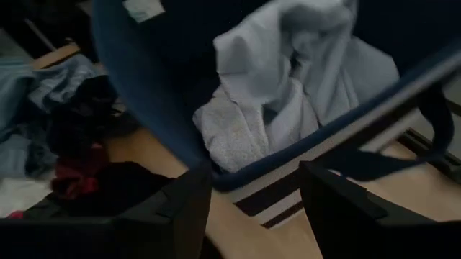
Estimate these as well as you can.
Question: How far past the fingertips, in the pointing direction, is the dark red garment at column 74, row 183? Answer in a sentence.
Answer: Ignoring sideways offset, the dark red garment at column 74, row 183 is ahead of the fingertips along the tool axis by 20.5 cm.

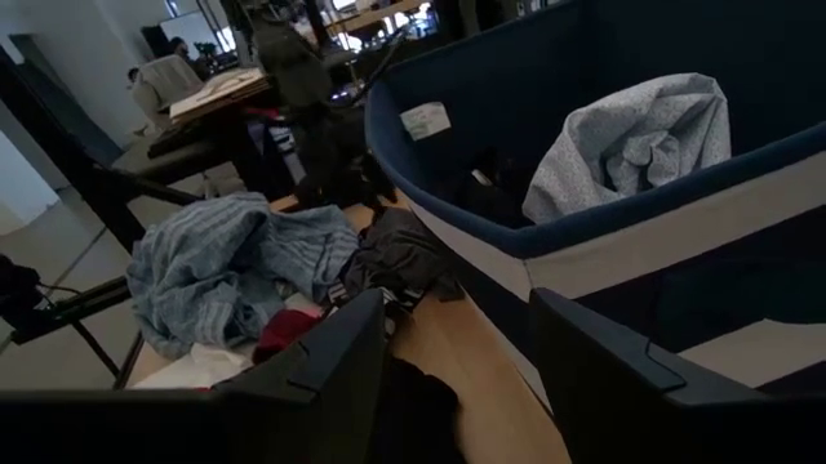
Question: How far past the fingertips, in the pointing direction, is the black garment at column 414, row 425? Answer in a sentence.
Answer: Ignoring sideways offset, the black garment at column 414, row 425 is ahead of the fingertips along the tool axis by 16.3 cm.

